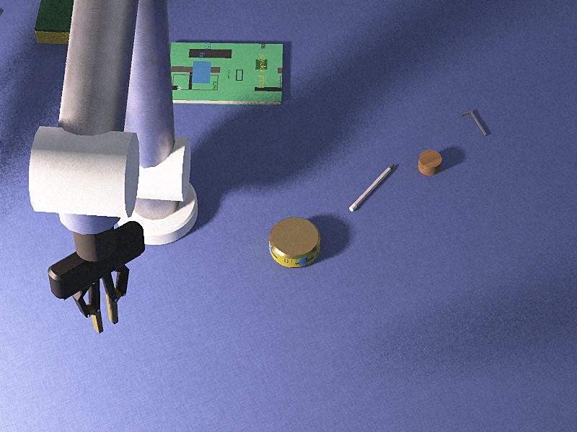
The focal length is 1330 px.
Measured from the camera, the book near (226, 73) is 244 cm away.
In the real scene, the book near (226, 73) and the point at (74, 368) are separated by 65 cm, point to point.
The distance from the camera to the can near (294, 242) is 219 cm.
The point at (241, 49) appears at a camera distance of 248 cm.
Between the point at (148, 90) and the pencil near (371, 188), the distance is 48 cm.
